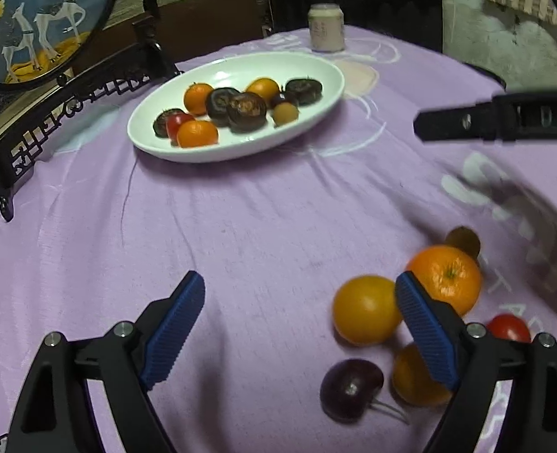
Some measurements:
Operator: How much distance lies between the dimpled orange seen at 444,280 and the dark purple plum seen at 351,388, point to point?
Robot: 6.8 cm
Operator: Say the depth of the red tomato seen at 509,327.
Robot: 9.7 cm
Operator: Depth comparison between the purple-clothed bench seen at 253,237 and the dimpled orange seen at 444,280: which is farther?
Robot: the purple-clothed bench
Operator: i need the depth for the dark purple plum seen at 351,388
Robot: 10.1 cm
